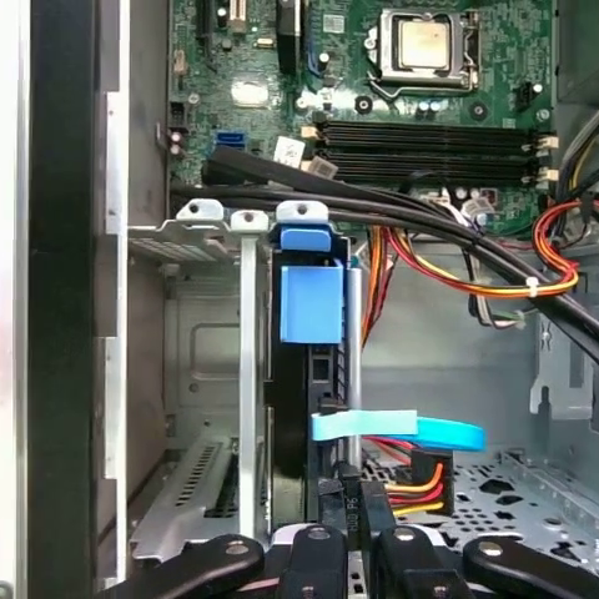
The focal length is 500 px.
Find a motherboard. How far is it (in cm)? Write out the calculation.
Position in the image: (391, 92)
Edges: (169, 117), (550, 117)
Size in the image = 550 - 169 = 381 px
Real size: about 24.3 cm
Distance = focal length * real size / size in the image = 500 * 24.3 / 381 = 31.9 cm
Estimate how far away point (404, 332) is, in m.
0.33
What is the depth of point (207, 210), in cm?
16.3
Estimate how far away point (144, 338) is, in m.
0.26
